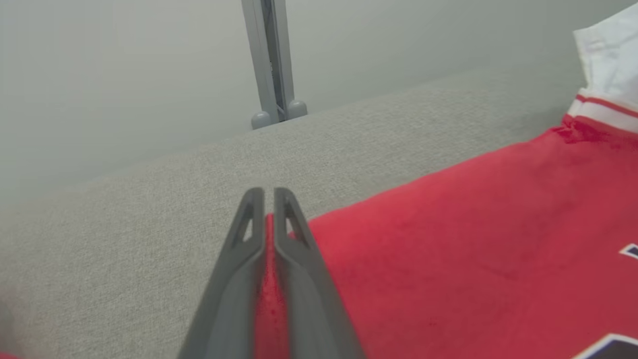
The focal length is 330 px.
Which one is more distant from the lens: point (294, 98) or point (55, 312)? Answer: point (294, 98)
Is point (89, 291) less than 40 centimeters out from the lens? Write 1 for yes and 0 for no. Answer: 1
Point (93, 198) is how far from the camera (centimetres)? Number only. Answer: 28.5
Compare the depth of point (94, 34) and point (3, 267). Which is farther? Answer: point (94, 34)
In this image, is point (176, 89) over 90 centimeters away from the camera? Write 1 for yes and 0 for no. Answer: 0
How far is point (94, 34) away from point (176, 89) (centimetres)? Number only. Answer: 14.9
